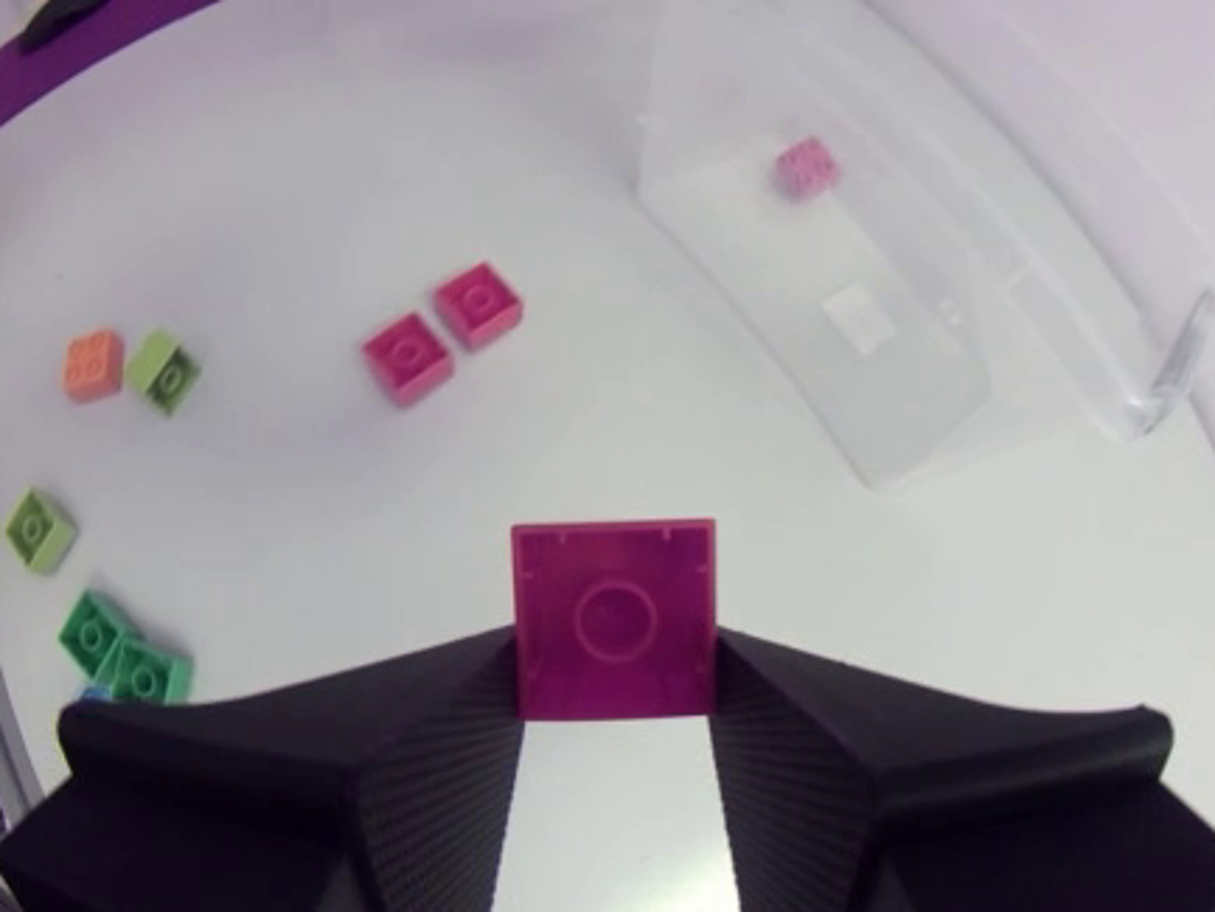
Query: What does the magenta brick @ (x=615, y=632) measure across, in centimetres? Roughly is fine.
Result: About 3 cm across.
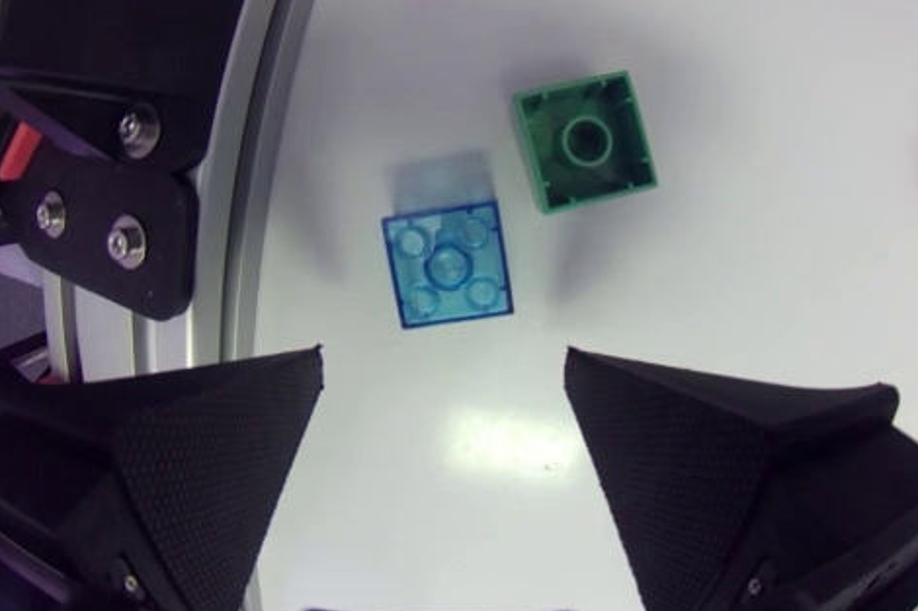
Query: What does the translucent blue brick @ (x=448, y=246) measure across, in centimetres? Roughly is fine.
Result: About 3 cm across.
